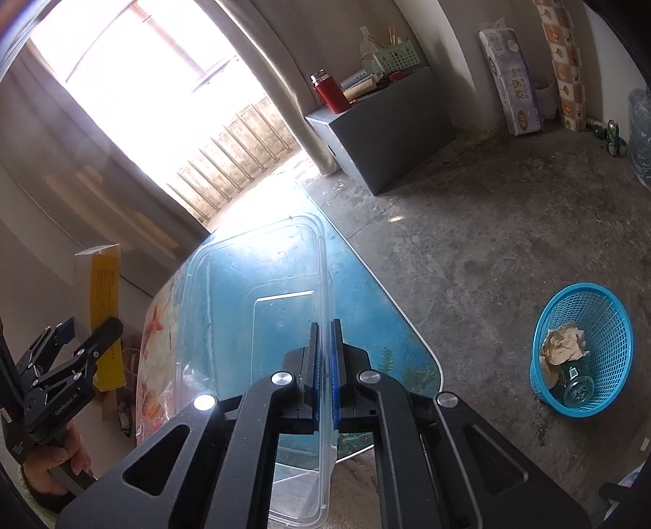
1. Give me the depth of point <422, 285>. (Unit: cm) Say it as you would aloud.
seventy-five centimetres
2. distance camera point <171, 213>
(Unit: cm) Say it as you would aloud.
one hundred seven centimetres
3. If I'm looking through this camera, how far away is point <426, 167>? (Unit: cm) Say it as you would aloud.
one hundred two centimetres
